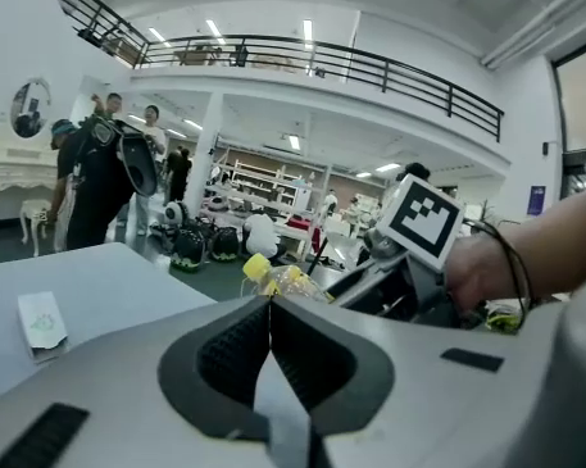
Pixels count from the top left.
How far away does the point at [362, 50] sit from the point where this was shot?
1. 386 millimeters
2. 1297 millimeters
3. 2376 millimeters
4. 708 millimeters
3.

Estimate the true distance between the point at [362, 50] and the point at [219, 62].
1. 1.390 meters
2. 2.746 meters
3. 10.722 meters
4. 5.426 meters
2.

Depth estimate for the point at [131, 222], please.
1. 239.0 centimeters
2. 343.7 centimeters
1.

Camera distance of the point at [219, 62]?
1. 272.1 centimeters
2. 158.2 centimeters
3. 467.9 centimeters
1.

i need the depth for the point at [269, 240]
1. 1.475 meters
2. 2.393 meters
2.

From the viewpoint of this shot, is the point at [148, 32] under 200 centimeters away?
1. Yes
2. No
2.

